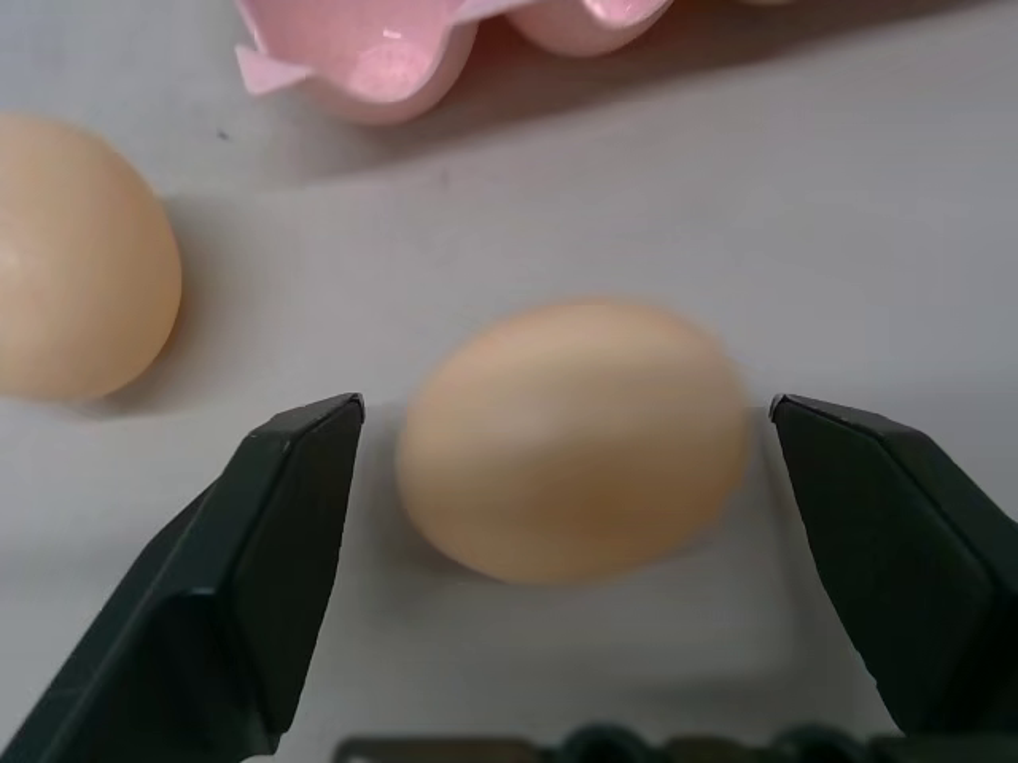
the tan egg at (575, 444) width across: 45 mm.
